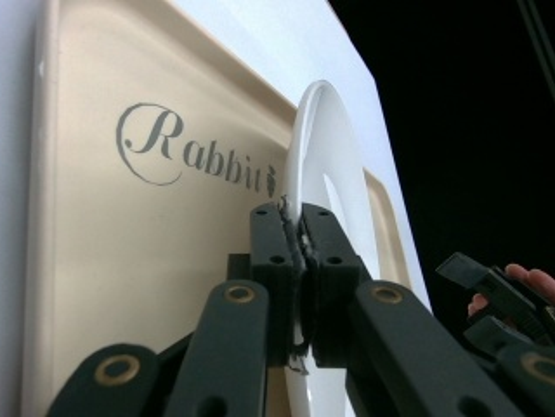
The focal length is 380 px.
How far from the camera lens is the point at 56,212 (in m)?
0.096

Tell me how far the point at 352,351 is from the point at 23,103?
0.331 feet

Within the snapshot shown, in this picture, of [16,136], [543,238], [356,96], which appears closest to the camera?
[16,136]

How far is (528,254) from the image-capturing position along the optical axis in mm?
1059

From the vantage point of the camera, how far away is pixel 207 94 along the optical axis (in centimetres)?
17.4

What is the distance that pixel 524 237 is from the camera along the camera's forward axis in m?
1.067

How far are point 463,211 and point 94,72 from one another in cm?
118.7

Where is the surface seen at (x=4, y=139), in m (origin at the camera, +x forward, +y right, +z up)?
(0.088, -0.067, 0.017)

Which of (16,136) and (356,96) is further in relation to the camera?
(356,96)

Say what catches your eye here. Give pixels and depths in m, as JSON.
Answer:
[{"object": "tray", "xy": [106, 261], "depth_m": 0.108}, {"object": "plate", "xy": [325, 164], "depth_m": 0.243}]

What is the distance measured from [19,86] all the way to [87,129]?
2.1cm

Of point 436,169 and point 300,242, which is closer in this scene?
point 300,242

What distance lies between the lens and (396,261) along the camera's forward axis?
41.0cm

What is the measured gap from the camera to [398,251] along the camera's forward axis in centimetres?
41.6

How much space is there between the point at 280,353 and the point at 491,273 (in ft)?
1.045

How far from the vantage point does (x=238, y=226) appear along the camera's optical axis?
0.175 meters

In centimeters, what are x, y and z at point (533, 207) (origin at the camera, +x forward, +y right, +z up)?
(106.8, 70.4, 0.2)

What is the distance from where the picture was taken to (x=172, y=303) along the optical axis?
125 mm
